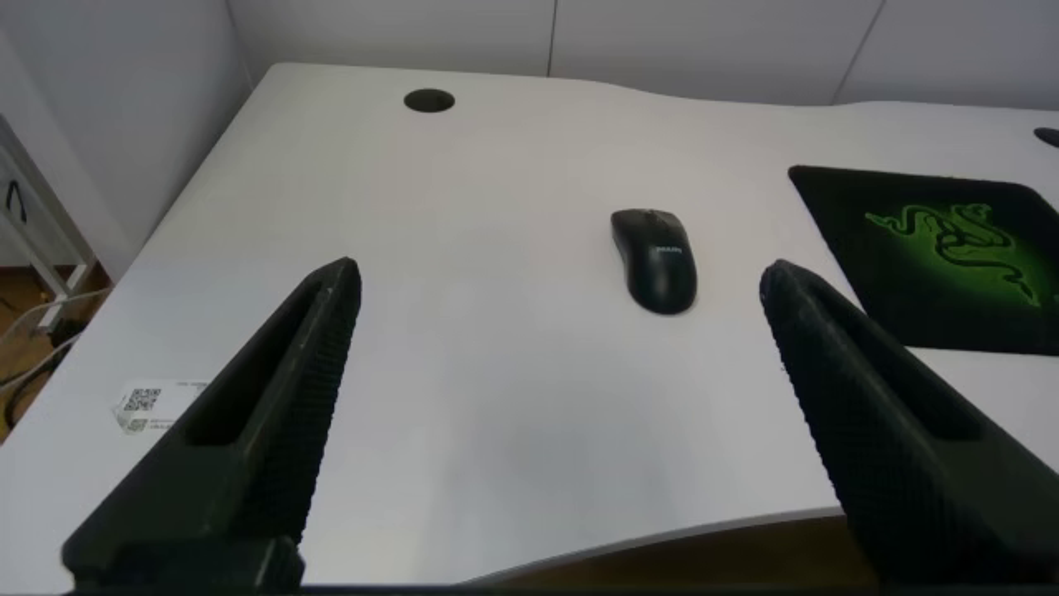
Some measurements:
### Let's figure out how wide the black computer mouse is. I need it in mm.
The physical width of the black computer mouse comes out to 51 mm.

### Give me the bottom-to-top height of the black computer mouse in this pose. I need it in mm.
As it sits, the black computer mouse is 31 mm tall.

